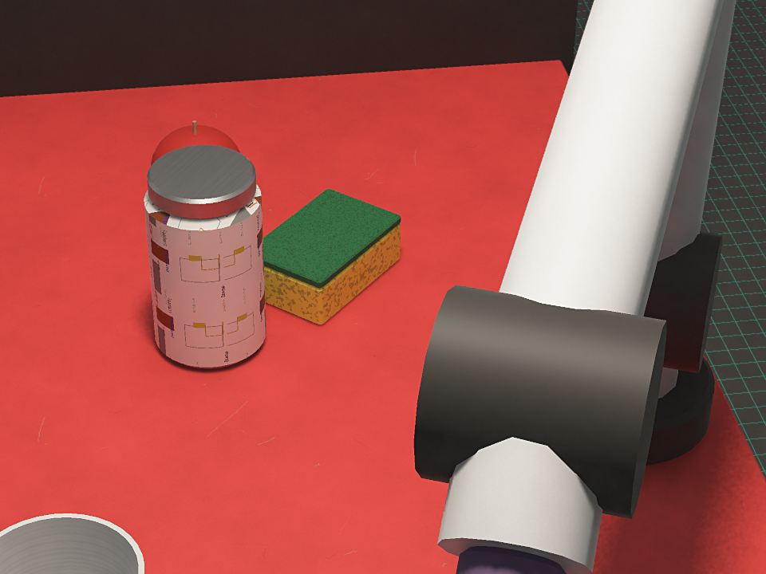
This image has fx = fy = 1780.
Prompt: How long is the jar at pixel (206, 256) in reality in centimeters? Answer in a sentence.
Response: End to end, the jar at pixel (206, 256) spans about 15 centimetres.

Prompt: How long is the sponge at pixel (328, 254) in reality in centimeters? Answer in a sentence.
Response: End to end, the sponge at pixel (328, 254) spans about 11 centimetres.

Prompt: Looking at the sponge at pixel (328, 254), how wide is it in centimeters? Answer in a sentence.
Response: The span of the sponge at pixel (328, 254) from edge to edge is 7 centimetres.

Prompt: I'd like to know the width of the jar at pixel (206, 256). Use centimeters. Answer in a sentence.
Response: To grasp the jar at pixel (206, 256), the gripper must open about 7 centimetres.

